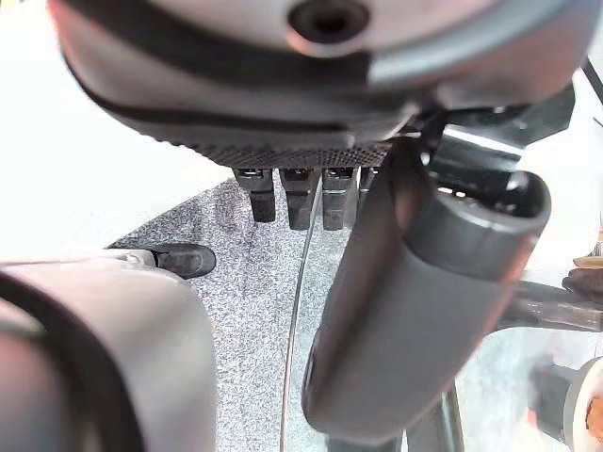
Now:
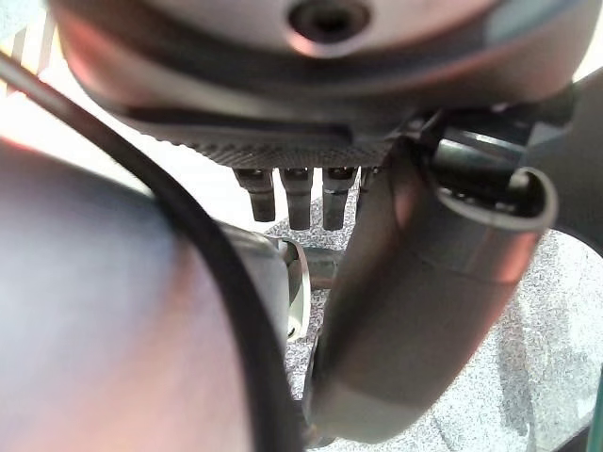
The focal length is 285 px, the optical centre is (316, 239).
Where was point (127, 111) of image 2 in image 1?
on the gripper
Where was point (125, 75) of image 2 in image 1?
on the gripper
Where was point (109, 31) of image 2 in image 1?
on the gripper
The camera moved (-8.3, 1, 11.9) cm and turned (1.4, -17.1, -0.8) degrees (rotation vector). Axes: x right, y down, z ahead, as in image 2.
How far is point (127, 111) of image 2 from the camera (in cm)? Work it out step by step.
Same point in image 1: it moves with the camera, so can't triangulate
Estimated depth ≈ 6.0 cm
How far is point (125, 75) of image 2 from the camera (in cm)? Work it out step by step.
Same point in image 1: it moves with the camera, so can't triangulate
Estimated depth ≈ 5.2 cm
